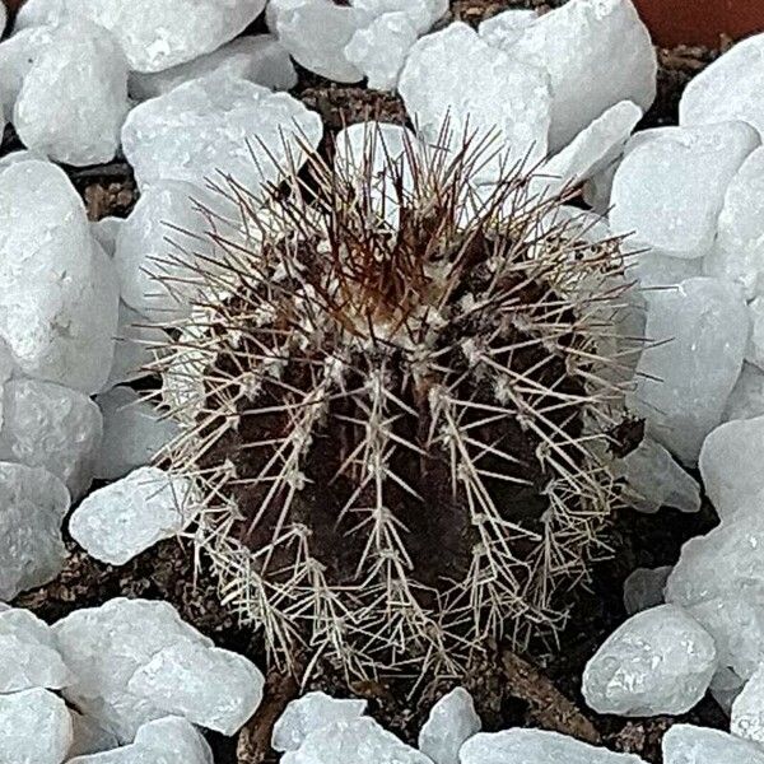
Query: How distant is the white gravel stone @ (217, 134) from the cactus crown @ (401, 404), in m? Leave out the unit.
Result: 0.080
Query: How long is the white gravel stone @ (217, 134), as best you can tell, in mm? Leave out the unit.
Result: 22
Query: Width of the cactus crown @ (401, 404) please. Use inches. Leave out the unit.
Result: 1.8
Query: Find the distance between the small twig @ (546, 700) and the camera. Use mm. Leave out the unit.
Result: 247
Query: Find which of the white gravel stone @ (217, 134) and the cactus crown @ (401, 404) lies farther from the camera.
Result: white gravel stone
